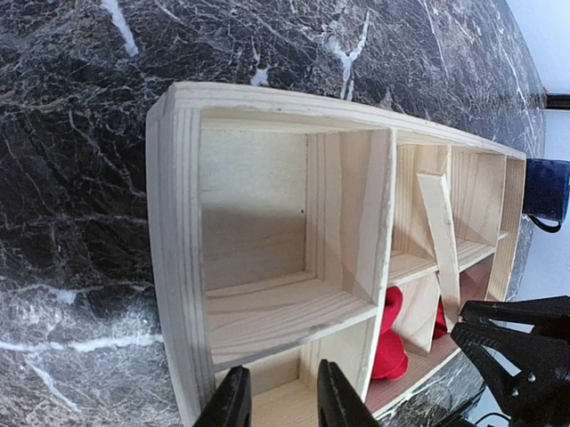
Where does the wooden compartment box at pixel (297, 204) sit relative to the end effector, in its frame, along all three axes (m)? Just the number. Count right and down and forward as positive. (0.008, -0.029, 0.076)
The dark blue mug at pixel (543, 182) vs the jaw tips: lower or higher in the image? higher
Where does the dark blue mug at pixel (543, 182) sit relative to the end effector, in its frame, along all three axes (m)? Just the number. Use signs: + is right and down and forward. (0.361, 0.000, 0.235)
